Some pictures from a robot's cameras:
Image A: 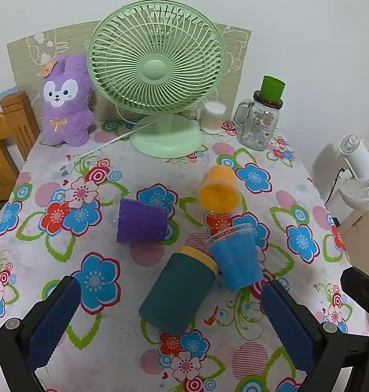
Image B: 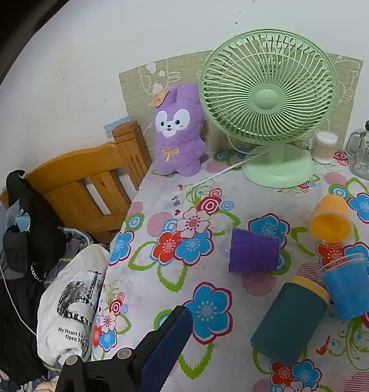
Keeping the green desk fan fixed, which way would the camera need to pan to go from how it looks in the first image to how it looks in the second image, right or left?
left

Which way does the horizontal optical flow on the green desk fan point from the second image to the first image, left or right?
left

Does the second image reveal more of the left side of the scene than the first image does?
yes

